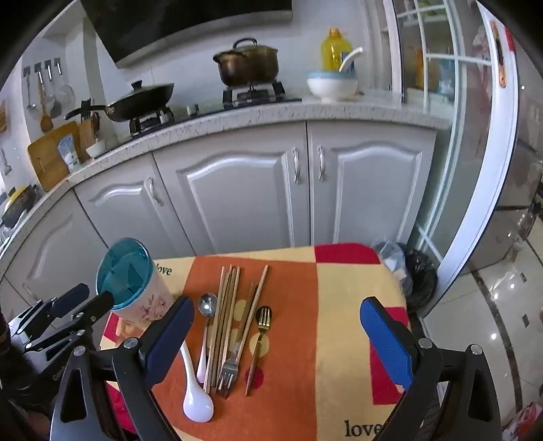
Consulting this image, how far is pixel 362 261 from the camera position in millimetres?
386

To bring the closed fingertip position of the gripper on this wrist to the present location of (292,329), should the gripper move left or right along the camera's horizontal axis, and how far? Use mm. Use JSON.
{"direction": "right", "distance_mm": 28}

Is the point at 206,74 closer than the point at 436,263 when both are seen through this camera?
No

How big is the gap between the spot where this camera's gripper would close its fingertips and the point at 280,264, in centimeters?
27.8

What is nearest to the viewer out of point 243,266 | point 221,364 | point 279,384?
point 279,384

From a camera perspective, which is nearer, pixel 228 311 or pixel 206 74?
pixel 228 311

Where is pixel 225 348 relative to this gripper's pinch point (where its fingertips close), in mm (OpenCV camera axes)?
(-75, 131, 159)

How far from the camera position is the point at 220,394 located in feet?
0.765

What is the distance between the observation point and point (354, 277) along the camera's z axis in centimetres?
36.0

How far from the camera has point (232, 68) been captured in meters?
0.514

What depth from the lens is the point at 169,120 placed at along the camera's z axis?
54.0 cm

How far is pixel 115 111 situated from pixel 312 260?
0.850 m

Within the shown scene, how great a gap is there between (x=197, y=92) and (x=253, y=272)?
97.7 cm

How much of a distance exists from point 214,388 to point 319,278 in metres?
0.259

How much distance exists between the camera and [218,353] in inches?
11.09

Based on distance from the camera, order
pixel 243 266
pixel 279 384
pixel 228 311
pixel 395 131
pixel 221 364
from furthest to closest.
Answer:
pixel 395 131, pixel 243 266, pixel 228 311, pixel 221 364, pixel 279 384

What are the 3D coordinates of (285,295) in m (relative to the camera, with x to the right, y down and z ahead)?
(0.020, 0.096, 0.355)

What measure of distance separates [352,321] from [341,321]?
1.9 centimetres

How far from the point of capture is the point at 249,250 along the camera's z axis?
78.3cm

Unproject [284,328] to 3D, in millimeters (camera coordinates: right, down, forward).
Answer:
(17, 139, 309)

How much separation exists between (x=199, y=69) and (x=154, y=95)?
363mm

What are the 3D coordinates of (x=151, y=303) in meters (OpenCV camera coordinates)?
(-0.185, 0.096, 0.269)

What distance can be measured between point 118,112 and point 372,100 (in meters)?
0.892

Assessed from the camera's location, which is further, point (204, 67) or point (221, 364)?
point (204, 67)

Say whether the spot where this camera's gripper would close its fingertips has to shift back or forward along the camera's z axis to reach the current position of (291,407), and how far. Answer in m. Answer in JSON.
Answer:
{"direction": "forward", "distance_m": 0.086}

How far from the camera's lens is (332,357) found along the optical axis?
0.262m

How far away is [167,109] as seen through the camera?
2.143ft
